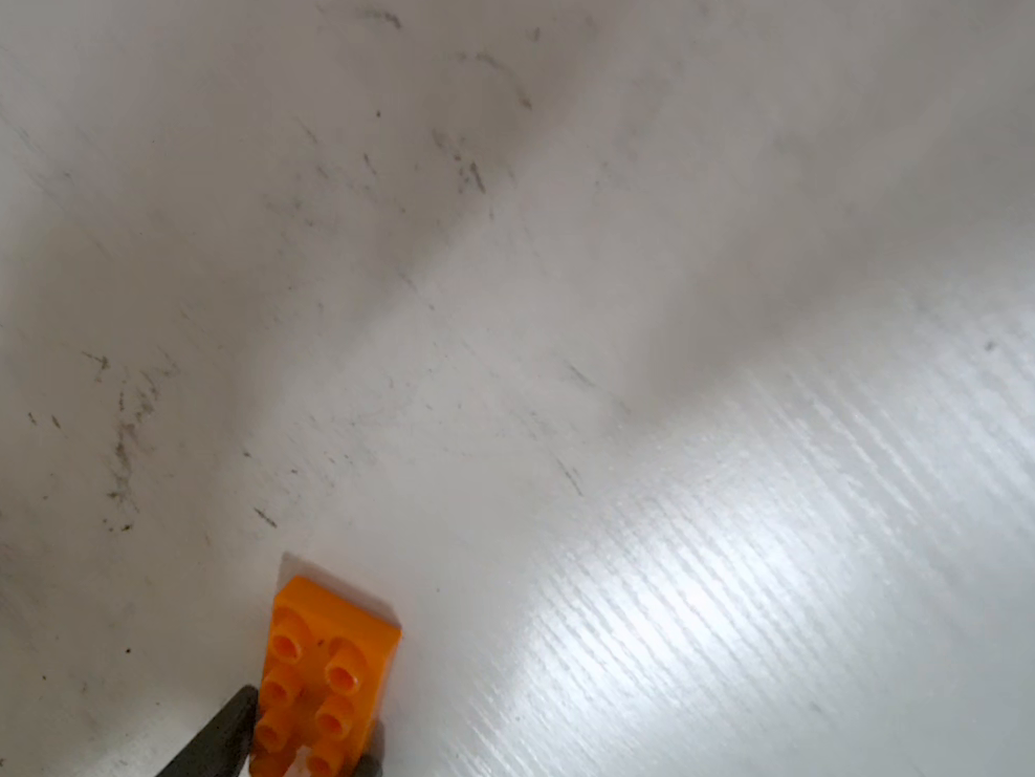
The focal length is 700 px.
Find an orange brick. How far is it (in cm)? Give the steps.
Location: (327, 661)
Endpoints: (262, 684), (374, 718)
Apparent span = sqrt((374 - 262)^2 + (718 - 684)^2) = 117 px
True span: about 3.2 cm
Depth = focal length * true span / apparent span = 700 * 3.2 / 117 = 19.1 cm
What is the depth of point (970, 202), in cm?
10.4
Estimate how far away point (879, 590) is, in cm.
13.1
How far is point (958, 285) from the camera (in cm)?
10.9
